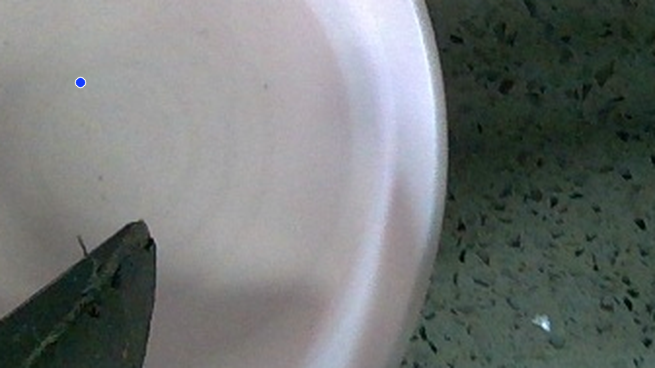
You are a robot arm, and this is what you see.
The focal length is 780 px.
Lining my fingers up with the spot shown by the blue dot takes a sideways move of 0.067 metres left.
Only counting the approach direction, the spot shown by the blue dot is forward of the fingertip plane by 0.042 metres.
